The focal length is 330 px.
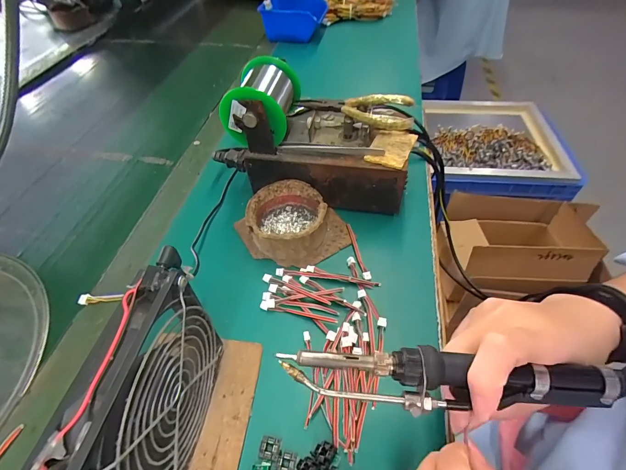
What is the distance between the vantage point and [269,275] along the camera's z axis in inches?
13.42

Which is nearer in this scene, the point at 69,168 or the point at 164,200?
the point at 164,200

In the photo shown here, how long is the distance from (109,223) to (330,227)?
0.900 ft

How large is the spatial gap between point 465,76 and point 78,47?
1556mm

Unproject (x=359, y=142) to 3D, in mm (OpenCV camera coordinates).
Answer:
(52, -102, 365)

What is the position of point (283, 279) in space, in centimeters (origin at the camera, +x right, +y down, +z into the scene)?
(-3.0, 4.6, 33.8)

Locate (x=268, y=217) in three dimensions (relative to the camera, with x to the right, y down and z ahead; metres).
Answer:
(-0.053, -0.020, 0.388)

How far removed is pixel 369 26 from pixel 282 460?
89.6cm

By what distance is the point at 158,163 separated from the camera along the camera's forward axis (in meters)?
0.480

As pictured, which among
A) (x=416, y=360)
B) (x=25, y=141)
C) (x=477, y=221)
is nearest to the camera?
(x=416, y=360)

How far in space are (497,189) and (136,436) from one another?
1088 millimetres

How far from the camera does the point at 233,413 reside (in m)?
0.261

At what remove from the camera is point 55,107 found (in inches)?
23.10

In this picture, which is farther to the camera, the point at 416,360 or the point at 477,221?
the point at 477,221

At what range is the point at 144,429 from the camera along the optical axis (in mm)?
179

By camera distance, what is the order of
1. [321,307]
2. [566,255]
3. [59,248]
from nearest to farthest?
[321,307] → [59,248] → [566,255]

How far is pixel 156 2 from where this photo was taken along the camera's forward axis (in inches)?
43.73

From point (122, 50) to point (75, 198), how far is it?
22.62 inches

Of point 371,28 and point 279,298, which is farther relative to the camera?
point 371,28

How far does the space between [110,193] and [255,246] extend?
23.6 centimetres

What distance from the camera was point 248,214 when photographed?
0.349 meters

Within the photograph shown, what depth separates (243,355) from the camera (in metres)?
0.291

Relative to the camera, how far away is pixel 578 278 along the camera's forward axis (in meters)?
0.781
